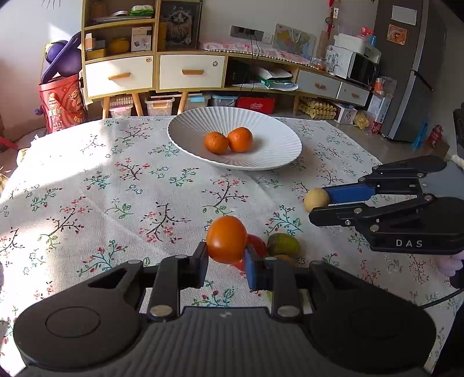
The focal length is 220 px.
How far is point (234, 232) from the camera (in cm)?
14.5
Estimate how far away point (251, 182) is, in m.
0.29
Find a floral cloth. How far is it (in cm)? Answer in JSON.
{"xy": [115, 188], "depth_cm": 24.6}
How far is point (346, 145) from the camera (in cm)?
47.7
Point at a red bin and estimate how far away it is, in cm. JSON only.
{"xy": [63, 101], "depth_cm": 79.5}
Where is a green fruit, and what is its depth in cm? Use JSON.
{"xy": [283, 245], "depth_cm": 19.7}
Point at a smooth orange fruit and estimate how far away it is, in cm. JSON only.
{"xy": [227, 239], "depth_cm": 14.2}
